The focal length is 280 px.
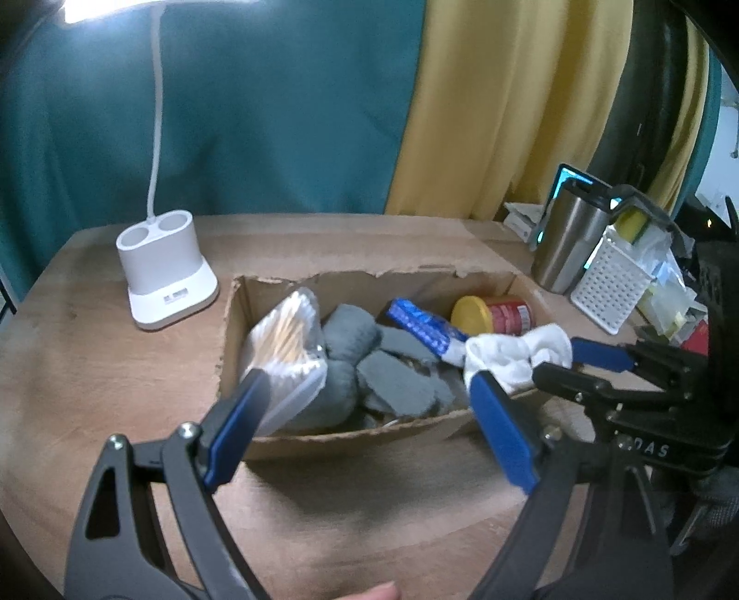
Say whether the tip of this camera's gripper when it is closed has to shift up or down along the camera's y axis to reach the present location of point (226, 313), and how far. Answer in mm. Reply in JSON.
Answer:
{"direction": "up", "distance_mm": 26}

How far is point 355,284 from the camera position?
22.0 cm

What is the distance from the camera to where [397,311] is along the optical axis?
0.225 metres

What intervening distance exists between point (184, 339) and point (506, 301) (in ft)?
0.976

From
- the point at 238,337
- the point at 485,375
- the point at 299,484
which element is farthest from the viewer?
the point at 238,337

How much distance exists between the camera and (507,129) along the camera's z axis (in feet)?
1.233

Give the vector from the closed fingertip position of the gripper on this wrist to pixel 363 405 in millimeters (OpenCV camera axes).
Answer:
(-2, 38, 53)

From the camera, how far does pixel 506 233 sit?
48.8 cm

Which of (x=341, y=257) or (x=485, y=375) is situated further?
(x=341, y=257)

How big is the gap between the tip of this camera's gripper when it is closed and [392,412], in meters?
0.051

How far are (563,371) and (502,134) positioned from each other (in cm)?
41.9

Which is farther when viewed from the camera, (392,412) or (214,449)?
(392,412)

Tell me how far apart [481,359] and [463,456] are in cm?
7.8

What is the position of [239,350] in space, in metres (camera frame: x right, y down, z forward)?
(-0.088, 0.035, 0.180)

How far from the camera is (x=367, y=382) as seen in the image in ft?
0.590

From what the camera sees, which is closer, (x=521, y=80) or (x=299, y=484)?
(x=299, y=484)

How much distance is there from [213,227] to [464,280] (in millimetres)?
354

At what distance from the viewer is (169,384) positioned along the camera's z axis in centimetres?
18.6

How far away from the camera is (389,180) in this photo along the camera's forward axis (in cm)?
42.1

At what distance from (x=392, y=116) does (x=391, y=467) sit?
0.413 metres

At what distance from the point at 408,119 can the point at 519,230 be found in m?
0.300

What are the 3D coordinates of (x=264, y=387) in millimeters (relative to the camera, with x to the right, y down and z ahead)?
(-41, 36, 105)

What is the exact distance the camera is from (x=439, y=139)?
14.41 inches

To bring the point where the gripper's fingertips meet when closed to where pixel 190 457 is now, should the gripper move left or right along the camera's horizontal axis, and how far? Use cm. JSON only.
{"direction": "left", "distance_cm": 4.9}

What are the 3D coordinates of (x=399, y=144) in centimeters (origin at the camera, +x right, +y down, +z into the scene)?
(5.0, -23.2, 37.7)

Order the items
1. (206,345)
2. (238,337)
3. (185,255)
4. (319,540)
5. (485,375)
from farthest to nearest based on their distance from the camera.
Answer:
1. (185,255)
2. (206,345)
3. (238,337)
4. (319,540)
5. (485,375)

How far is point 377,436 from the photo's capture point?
133 millimetres
